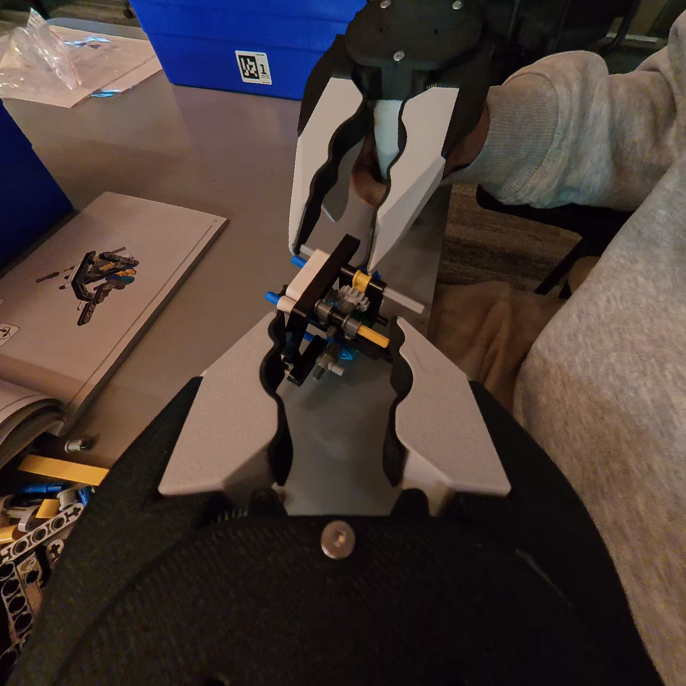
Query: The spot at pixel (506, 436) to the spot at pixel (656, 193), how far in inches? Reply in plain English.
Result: Measured in 3D, the distance from the spot at pixel (506, 436) to the spot at pixel (656, 193) is 8.5 in.
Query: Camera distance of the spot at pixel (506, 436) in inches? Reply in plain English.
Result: The distance from the camera to the spot at pixel (506, 436) is 2.9 in.
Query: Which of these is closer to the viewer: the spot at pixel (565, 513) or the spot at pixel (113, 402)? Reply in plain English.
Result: The nearer to the camera, of the spot at pixel (565, 513) and the spot at pixel (113, 402), is the spot at pixel (565, 513).
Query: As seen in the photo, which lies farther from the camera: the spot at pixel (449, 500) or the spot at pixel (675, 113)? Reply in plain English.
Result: Between the spot at pixel (449, 500) and the spot at pixel (675, 113), the one lying at greater depth is the spot at pixel (675, 113).
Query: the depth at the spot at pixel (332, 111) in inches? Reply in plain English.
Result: Seen from the camera, the spot at pixel (332, 111) lies at a depth of 6.1 in.
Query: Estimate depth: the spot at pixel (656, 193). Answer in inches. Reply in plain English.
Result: The z-distance from the camera to the spot at pixel (656, 193) is 7.0 in.
